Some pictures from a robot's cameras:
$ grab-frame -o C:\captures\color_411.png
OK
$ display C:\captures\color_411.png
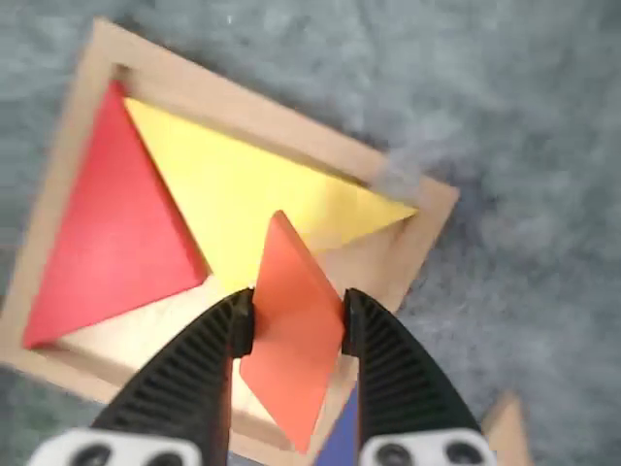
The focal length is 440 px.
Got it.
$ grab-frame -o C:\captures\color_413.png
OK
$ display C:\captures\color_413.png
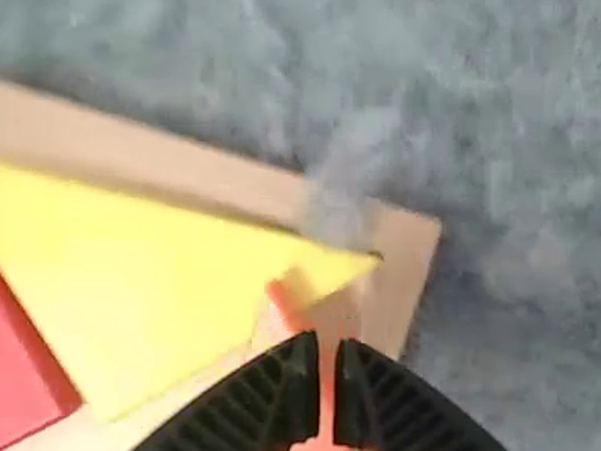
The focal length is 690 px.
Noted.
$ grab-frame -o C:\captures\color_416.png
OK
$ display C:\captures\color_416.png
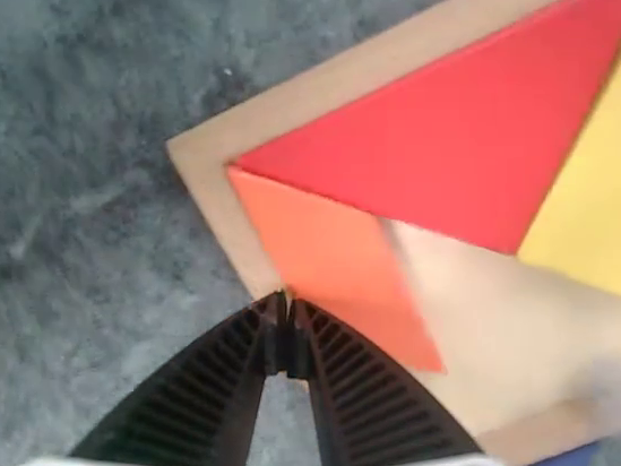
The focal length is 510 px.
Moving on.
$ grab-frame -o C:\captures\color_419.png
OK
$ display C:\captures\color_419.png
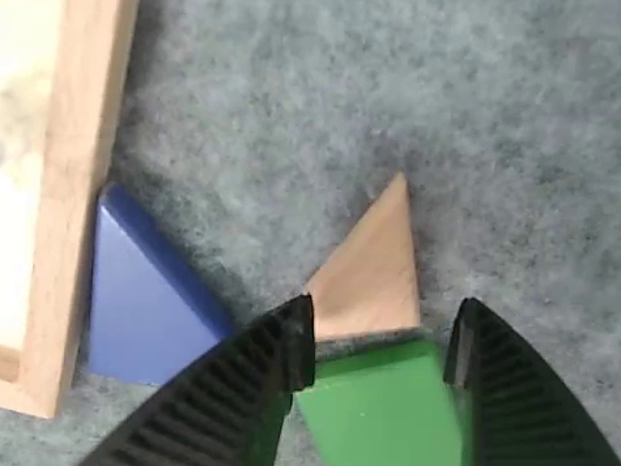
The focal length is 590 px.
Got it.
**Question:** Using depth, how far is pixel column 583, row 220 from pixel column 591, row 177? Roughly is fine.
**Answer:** ~9 mm

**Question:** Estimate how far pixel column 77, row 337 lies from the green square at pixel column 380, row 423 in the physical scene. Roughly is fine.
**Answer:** ~74 mm

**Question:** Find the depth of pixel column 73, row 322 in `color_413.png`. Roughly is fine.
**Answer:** ~150 mm

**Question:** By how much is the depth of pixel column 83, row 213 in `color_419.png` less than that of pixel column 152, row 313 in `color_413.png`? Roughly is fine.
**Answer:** 27 mm

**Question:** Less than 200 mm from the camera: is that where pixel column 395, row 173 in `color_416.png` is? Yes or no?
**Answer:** Yes

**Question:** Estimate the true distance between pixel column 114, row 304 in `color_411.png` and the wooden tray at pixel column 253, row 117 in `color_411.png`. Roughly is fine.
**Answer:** ~78 mm

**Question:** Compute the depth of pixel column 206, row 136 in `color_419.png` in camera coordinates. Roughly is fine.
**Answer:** ~120 mm

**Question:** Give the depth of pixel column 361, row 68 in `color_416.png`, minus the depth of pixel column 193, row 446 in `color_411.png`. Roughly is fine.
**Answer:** 39 mm

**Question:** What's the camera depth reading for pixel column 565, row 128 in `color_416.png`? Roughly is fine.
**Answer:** ~116 mm

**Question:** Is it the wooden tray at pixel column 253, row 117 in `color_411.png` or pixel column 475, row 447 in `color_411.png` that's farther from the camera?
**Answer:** The wooden tray at pixel column 253, row 117 in `color_411.png`

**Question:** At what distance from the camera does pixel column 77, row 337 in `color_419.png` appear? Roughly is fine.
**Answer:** ~144 mm

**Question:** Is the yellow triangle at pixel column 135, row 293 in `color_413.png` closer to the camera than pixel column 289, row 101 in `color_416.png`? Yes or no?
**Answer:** No

